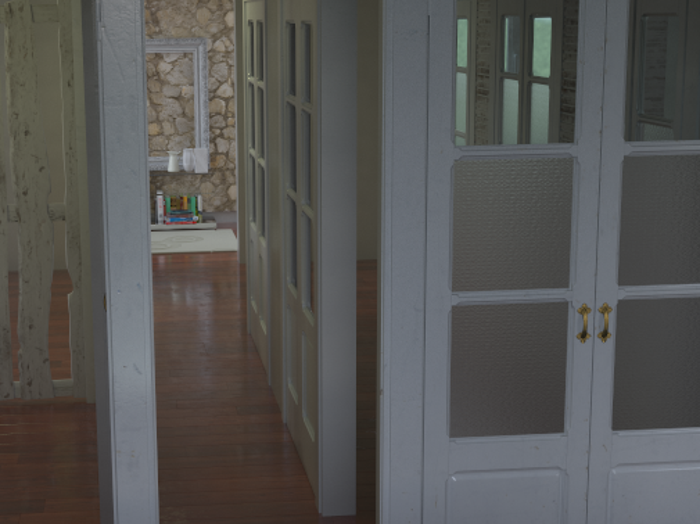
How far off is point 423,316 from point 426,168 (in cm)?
44

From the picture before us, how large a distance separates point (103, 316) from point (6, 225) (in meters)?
1.76

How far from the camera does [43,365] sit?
250 inches

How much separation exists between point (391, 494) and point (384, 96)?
119 cm

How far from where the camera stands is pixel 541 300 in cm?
372

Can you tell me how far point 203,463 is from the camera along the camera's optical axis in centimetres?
555

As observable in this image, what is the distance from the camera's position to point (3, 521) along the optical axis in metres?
4.87

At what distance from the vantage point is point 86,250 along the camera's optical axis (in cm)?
623

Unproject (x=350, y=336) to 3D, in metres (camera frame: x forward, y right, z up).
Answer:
(4.87, 0.00, -0.29)

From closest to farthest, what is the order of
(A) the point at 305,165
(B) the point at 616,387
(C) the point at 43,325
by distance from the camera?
(B) the point at 616,387
(A) the point at 305,165
(C) the point at 43,325

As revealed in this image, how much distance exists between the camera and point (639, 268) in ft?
12.3

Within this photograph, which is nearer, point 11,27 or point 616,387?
point 616,387

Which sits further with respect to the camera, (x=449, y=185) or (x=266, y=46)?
(x=266, y=46)

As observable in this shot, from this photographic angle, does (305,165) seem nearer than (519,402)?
No

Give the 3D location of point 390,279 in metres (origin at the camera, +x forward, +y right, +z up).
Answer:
(3.61, 0.11, -0.05)

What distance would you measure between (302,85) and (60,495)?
2031 millimetres

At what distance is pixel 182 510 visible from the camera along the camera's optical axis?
5.02m

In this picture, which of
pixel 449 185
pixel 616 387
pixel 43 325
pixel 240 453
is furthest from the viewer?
pixel 43 325

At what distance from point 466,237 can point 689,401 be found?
2.89 ft

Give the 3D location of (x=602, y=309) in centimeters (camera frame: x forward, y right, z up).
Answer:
(375, 74, -14)

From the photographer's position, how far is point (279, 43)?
579cm

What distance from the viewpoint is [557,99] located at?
361 cm

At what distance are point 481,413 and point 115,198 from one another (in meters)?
1.28
